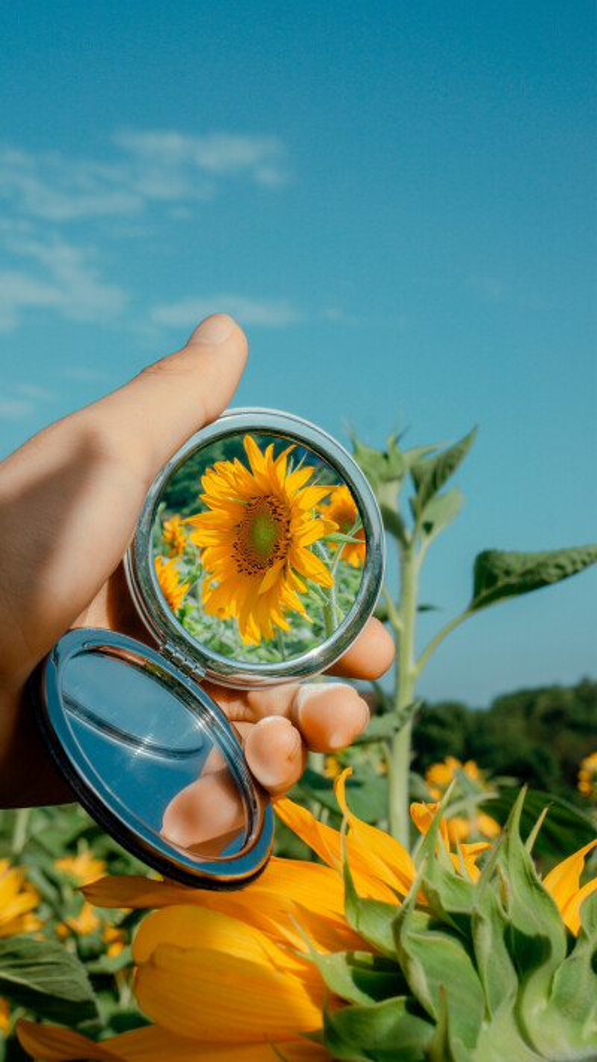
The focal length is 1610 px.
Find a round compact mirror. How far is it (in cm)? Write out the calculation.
Position in the image: (214, 616)
Edge pixels: (124, 844), (303, 423)
Size in pixels = √((303 − 124)² + (844 − 423)²) = 457 px
Physical size ≈ 11.5 cm
Distance from the camera = focal length × physical size / size in pixels = 1610 × 11.5 / 457 = 40.5 cm
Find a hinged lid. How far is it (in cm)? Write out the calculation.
Position in the image: (151, 758)
Edge pixels: (58, 641), (249, 877)
Size in pixels = √((249 − 58)² + (877 − 641)²) = 304 px
Physical size ≈ 6.7 cm
Distance from the camera = focal length × physical size / size in pixels = 1610 × 6.7 / 304 = 35.5 cm
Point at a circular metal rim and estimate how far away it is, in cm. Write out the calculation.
Position in the image: (178, 631)
Edge pixels: (214, 678), (306, 421)
Size in pixels = √((306 − 214)² + (678 − 421)²) = 273 px
Physical size ≈ 6.9 cm
Distance from the camera = focal length × physical size / size in pixels = 1610 × 6.9 / 273 = 40.7 cm
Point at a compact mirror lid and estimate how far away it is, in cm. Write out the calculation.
Position in the image: (257, 550)
Edge pixels: (236, 684), (281, 413)
Size in pixels = √((281 − 236)² + (684 − 413)²) = 275 px
Physical size ≈ 7.0 cm
Distance from the camera = focal length × physical size / size in pixels = 1610 × 7.0 / 275 = 41.0 cm
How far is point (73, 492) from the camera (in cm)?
35.1
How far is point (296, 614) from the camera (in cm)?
40.9
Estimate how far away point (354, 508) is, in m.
0.41
